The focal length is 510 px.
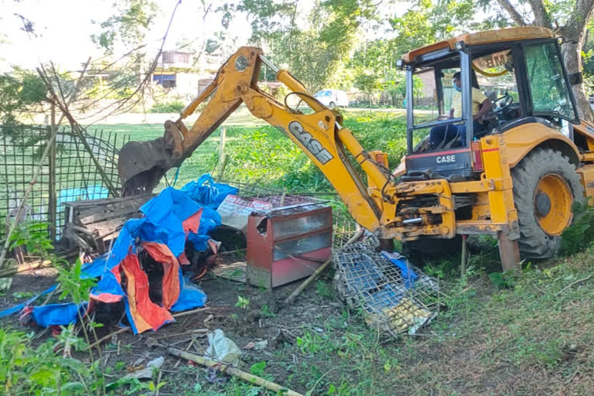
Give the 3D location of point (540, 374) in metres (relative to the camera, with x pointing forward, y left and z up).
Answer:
(3.17, -1.50, -1.09)

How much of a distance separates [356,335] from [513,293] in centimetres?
147

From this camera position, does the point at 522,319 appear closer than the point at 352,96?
Yes

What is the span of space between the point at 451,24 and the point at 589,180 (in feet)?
33.5

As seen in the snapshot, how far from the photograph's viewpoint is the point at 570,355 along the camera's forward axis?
3.26m

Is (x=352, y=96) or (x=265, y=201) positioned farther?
(x=352, y=96)

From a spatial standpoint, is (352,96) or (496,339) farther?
(352,96)

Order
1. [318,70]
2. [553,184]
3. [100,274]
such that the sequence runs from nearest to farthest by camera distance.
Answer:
1. [100,274]
2. [553,184]
3. [318,70]

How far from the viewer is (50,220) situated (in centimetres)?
661

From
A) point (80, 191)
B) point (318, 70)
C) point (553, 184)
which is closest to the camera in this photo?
point (553, 184)

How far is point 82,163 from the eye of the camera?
697 cm

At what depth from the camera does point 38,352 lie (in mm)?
2736

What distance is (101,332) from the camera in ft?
15.0

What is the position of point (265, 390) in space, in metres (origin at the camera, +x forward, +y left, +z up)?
(3.50, 0.21, -1.31)

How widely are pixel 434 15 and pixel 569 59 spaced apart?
8.73 metres

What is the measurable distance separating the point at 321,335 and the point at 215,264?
2.24 m

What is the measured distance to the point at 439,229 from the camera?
5148mm

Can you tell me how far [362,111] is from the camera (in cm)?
2603

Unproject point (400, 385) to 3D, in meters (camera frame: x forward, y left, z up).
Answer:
(3.51, -0.70, -1.28)

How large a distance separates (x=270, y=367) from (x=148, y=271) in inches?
77.2

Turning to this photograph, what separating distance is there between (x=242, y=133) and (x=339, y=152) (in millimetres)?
12249

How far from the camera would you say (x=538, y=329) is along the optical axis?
368 cm

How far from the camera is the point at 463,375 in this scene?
11.3 feet
